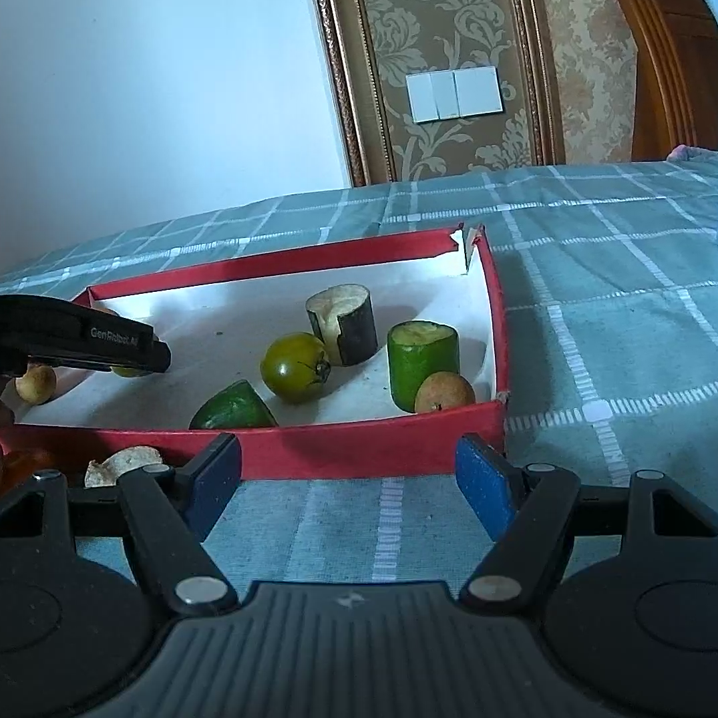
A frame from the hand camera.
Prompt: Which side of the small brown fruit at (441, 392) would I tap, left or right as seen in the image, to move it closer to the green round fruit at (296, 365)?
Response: right

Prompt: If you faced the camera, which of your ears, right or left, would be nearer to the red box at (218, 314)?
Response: right

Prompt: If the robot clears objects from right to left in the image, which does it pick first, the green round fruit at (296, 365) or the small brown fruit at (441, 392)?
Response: the small brown fruit

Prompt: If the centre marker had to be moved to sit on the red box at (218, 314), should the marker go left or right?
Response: left

